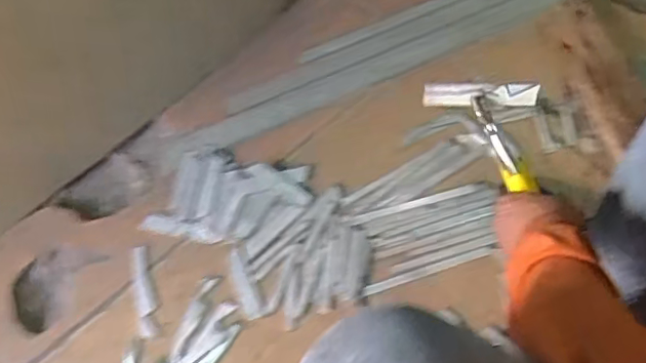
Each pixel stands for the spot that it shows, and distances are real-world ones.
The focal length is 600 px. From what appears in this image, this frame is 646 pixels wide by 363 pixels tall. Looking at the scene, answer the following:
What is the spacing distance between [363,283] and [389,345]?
0.51 metres

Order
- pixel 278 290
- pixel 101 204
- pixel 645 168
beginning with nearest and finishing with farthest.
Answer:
pixel 645 168 → pixel 278 290 → pixel 101 204

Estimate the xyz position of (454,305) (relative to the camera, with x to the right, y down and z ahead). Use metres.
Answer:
(0.169, 0.159, 0.767)

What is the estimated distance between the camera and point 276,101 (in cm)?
93.9

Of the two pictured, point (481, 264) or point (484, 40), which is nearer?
point (481, 264)

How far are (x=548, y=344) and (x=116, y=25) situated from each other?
31.44 inches

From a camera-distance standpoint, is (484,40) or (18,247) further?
(484,40)

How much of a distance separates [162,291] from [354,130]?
0.36 m

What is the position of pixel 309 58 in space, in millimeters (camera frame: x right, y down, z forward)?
(-23, -200, 973)

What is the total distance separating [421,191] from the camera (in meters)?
0.85

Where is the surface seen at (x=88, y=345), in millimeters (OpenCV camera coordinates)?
(-293, 204, 745)

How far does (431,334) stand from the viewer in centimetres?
28.9

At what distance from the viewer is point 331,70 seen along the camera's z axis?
3.162 ft

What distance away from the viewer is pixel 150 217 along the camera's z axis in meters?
0.84

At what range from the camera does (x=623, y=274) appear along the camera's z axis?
2.013 ft

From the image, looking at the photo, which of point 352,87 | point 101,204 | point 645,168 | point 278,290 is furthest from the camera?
point 352,87

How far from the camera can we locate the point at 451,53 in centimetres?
96.5

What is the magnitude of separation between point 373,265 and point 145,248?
31.0 centimetres

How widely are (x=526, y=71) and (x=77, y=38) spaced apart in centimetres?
69.7

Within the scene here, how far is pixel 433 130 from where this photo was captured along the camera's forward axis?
897mm

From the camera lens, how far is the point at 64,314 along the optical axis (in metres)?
0.78

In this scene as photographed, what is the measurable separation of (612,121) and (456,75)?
0.790 feet

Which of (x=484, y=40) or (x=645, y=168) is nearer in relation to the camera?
(x=645, y=168)
